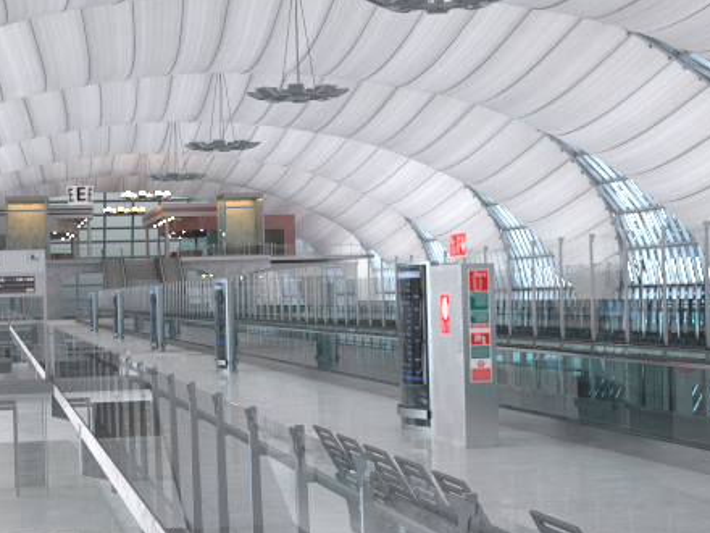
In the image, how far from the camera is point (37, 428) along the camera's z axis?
155 ft

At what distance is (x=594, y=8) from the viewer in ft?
164

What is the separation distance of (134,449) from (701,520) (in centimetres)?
446

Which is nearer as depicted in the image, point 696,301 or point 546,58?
point 696,301

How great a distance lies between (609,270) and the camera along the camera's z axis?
17.5 m

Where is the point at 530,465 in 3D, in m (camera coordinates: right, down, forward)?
(1.53, 1.75, 12.65)

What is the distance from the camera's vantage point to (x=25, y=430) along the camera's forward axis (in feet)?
155

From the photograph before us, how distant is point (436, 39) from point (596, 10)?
13.1 metres

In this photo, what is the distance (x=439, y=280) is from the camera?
14.8m

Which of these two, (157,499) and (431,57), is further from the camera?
(431,57)

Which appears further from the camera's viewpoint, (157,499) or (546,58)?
(546,58)

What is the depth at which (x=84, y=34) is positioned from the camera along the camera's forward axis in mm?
58260

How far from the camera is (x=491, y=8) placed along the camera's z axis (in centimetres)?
6058

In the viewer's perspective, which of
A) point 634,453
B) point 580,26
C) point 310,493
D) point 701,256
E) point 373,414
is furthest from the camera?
point 580,26

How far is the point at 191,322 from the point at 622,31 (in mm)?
27589

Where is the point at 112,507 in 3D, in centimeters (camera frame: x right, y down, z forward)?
(-772, 768, 4498)

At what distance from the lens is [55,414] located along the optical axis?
1121 inches

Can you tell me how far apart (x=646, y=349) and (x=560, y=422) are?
173cm

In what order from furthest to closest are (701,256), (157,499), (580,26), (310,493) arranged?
(580,26) > (701,256) > (157,499) > (310,493)

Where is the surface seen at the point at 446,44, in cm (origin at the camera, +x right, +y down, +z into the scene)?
(391, -961, 6271)

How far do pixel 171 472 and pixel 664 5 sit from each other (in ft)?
139

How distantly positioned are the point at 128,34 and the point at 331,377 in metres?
37.4

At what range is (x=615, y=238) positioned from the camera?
17.3m
